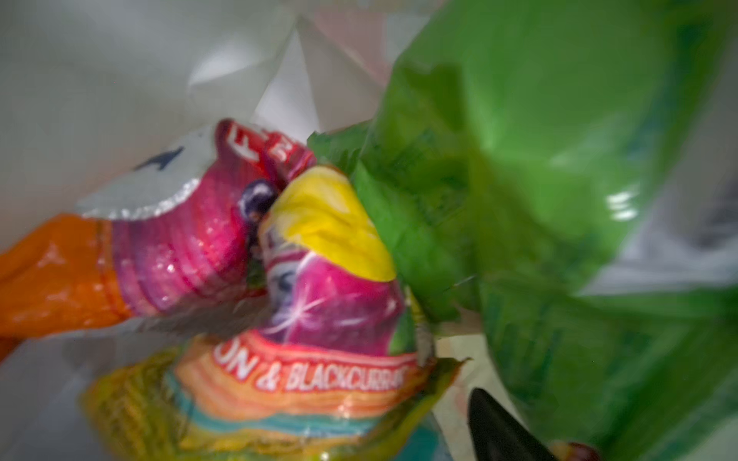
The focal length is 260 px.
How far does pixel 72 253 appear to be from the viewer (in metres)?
0.060

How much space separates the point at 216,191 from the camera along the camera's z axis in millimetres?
71

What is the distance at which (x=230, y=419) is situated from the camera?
5.9 centimetres

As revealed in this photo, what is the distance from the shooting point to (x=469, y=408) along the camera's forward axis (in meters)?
0.090

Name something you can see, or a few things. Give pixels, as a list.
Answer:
- glossy pink packet [319, 279]
- crinkly green packet [539, 179]

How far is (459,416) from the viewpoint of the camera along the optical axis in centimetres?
19.6

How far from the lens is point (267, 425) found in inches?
2.40
